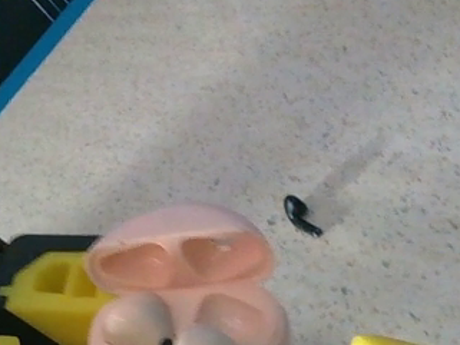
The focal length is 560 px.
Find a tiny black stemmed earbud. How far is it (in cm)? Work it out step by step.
Location: (301, 216)
Endpoints: (287, 195), (311, 235)
Apparent span = √((311 − 287)² + (235 − 195)²) = 47 px
Real span ≈ 2.9 cm
Depth = focal length × real span ÷ apparent span = 560 × 2.9 ÷ 47 = 34.6 cm
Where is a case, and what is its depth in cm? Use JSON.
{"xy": [209, 308], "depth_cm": 13.4}
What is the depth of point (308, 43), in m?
0.456
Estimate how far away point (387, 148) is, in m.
0.350
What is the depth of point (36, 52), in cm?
80.6
